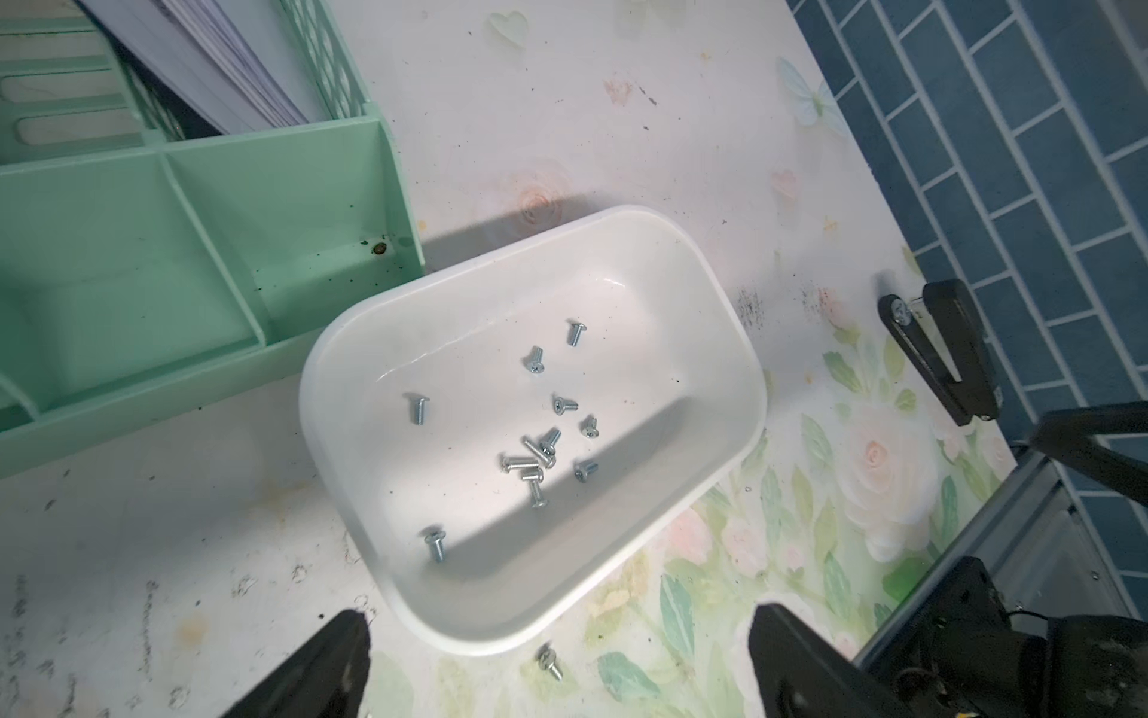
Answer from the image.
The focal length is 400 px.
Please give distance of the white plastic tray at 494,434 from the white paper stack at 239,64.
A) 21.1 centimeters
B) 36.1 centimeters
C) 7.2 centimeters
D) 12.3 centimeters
A
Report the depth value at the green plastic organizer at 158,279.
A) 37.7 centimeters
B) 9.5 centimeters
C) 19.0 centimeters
C
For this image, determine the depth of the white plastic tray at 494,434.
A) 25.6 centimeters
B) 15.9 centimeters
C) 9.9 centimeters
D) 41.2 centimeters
A
